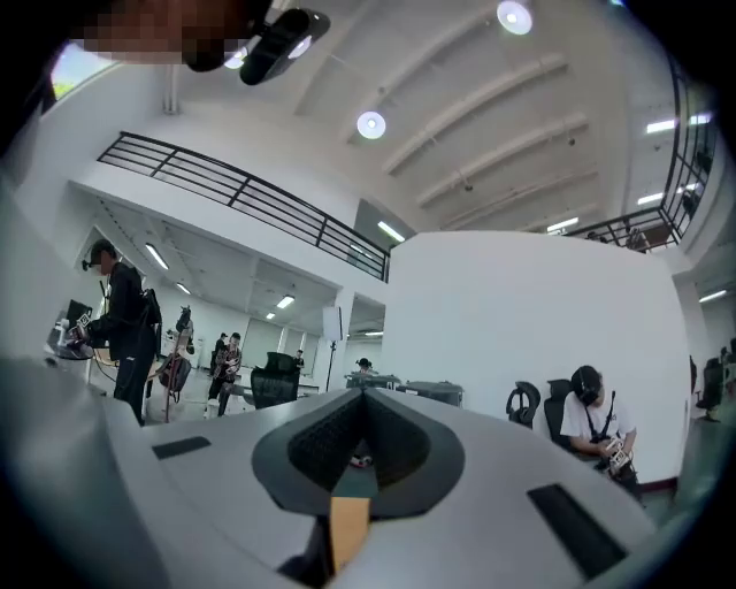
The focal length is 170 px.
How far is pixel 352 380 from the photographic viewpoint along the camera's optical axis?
214.2cm

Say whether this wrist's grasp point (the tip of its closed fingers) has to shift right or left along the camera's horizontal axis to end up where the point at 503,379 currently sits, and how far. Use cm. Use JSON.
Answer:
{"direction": "right", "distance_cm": 151.5}

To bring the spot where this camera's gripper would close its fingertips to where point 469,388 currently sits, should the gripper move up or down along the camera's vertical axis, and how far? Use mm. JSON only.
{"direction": "down", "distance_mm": 973}

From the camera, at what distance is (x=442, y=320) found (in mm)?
2360

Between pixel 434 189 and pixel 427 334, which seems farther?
pixel 434 189

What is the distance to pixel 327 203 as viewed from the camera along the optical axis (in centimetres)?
345.1

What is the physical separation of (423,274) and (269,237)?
2570mm

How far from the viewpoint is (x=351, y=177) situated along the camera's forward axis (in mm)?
3983

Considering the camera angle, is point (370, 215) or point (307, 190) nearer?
point (307, 190)

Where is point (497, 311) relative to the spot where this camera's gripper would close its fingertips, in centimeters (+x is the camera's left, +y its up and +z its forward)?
(-161.8, -7.5, 168.5)

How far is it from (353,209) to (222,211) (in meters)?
2.73

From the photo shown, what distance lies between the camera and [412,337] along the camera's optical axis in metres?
2.68

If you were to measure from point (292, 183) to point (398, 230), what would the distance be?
3.75 meters

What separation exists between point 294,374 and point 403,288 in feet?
7.82

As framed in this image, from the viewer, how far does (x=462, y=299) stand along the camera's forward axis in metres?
2.20

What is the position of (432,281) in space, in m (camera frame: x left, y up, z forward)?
(-1.138, 0.312, 2.716)

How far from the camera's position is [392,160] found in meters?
4.25

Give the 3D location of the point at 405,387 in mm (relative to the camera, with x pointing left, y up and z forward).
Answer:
(-410, -837, 1562)

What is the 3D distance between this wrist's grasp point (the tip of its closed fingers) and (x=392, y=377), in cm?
234.0

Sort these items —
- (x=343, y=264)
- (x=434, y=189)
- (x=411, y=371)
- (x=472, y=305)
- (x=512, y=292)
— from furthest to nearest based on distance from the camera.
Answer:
1. (x=434, y=189)
2. (x=343, y=264)
3. (x=411, y=371)
4. (x=472, y=305)
5. (x=512, y=292)

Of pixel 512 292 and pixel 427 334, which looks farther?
pixel 427 334

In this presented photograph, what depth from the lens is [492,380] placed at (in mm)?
1570

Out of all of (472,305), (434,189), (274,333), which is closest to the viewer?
(472,305)

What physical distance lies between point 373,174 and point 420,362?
198.48 inches

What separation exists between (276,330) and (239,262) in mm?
4770

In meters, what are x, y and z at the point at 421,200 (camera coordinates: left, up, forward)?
(-1.968, 3.356, 5.247)

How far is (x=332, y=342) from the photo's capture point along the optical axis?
2.11 meters
